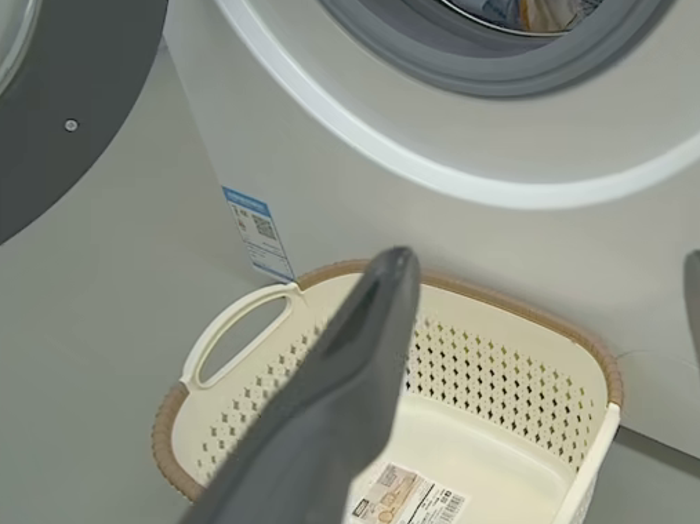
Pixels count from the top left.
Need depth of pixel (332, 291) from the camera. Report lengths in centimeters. 58.5 centimeters
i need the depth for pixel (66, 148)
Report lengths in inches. 20.1 inches
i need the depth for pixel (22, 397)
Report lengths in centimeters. 74.5 centimeters
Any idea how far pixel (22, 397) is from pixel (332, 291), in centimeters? 34.5 centimeters
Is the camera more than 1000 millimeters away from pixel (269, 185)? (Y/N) N
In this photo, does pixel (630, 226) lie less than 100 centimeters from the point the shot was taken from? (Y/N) Y
